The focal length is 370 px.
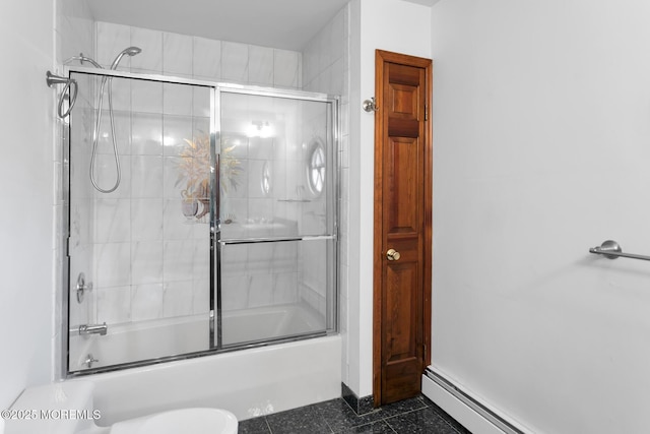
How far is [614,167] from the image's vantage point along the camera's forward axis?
1333 millimetres

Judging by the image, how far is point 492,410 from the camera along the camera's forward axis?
72.0 inches

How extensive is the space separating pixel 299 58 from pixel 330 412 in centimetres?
260

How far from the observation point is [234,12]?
2363 millimetres

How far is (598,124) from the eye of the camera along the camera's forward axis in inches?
54.4

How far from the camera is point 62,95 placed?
1662mm

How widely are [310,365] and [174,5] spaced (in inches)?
92.3

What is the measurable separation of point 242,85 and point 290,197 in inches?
26.9

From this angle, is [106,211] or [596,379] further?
[106,211]

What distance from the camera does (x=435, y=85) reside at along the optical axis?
2229 mm

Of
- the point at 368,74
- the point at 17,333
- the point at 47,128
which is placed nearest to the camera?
the point at 17,333

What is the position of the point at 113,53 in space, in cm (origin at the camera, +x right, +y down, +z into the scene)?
(-146, -113, 255)

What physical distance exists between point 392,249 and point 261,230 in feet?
2.54

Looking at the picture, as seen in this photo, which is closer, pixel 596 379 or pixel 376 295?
pixel 596 379

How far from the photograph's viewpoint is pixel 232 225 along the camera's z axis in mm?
2070

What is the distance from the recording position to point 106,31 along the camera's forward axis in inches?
99.3

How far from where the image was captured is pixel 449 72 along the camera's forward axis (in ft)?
6.95

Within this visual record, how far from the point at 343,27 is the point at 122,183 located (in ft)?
5.51

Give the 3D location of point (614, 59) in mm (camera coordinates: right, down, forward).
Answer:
(1039, -564, 1326)

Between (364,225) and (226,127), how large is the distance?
36.9 inches

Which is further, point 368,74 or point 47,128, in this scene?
point 368,74

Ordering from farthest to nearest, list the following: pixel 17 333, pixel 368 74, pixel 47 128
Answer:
1. pixel 368 74
2. pixel 47 128
3. pixel 17 333

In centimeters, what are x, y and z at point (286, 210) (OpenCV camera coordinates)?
(-23, -4, 222)
